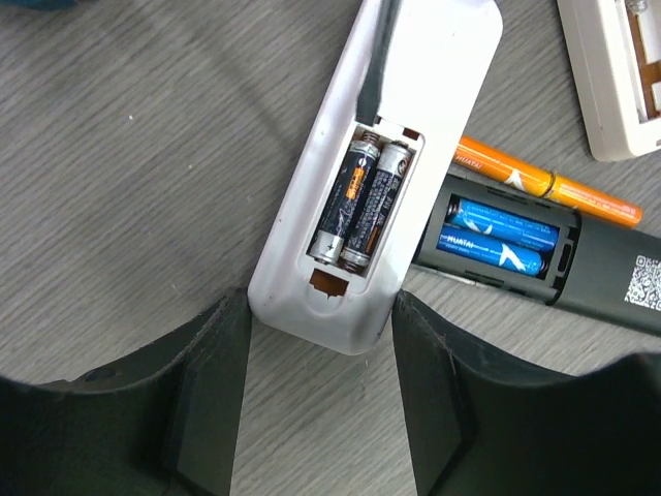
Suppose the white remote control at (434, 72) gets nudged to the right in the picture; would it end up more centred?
no
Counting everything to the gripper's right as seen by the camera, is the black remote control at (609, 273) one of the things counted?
yes
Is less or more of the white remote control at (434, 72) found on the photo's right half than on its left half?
more
